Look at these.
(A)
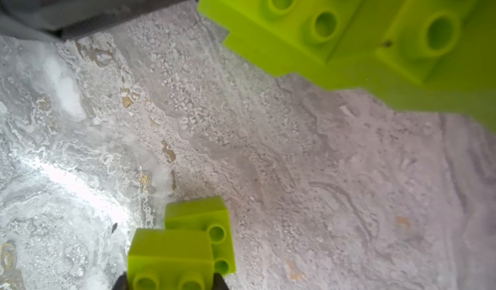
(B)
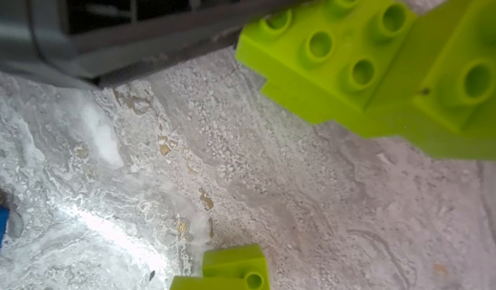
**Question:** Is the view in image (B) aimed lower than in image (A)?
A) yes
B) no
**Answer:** B

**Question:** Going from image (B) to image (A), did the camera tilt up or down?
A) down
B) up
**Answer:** A

